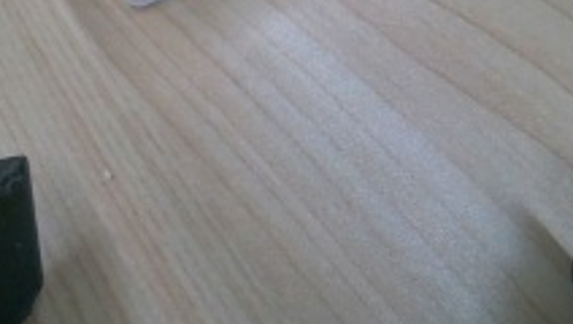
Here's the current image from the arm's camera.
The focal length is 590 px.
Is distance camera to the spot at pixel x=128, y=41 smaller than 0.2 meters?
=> yes
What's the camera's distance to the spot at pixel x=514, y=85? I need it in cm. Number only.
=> 11.6
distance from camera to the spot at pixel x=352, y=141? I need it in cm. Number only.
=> 10.9
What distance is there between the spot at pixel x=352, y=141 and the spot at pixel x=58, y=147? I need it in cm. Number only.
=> 5.4
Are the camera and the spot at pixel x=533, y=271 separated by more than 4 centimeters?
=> yes
